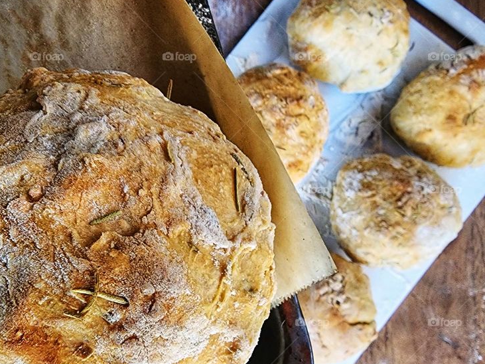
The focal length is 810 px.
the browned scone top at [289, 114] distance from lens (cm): 50.5
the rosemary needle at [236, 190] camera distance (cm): 36.6
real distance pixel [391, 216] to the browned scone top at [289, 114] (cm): 9.0
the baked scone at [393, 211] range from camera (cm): 50.7
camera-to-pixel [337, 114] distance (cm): 54.5
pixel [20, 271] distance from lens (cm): 33.8
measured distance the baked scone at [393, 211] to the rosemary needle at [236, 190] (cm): 17.8
